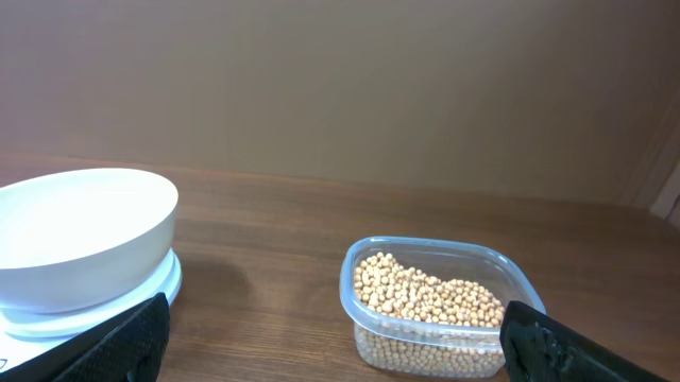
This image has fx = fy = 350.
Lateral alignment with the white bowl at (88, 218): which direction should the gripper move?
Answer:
left
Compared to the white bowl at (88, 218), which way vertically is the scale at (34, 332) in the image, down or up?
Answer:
down
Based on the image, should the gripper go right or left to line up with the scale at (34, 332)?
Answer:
left
